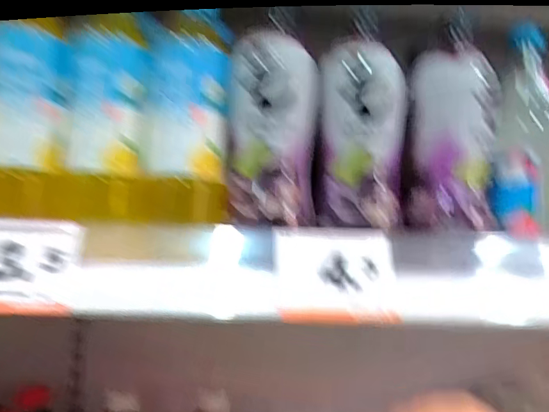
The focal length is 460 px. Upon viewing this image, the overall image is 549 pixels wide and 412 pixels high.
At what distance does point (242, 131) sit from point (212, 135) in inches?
0.91

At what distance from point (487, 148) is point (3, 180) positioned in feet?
1.216

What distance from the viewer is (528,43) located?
14.98 inches

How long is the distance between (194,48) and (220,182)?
10.3cm

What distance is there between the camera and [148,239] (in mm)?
337

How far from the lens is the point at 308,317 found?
1.006 ft

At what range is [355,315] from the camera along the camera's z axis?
0.313 metres

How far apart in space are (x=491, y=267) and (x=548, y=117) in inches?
5.13

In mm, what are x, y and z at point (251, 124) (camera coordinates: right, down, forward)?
(-17, -61, 347)

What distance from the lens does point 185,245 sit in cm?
33.6

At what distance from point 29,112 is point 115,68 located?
69mm

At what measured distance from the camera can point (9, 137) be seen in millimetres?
331

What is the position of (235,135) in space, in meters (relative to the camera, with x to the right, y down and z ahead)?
(-0.029, -0.054, 0.351)

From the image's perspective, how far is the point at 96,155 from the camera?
34.1cm

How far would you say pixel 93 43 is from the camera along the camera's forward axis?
0.346 meters

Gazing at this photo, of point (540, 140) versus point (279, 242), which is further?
point (540, 140)

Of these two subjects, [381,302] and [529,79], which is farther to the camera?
[529,79]

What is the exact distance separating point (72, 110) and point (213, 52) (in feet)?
0.372

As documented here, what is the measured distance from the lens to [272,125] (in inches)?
13.54

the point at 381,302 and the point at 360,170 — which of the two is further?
the point at 360,170

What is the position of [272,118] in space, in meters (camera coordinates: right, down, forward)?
(-0.001, -0.065, 0.341)
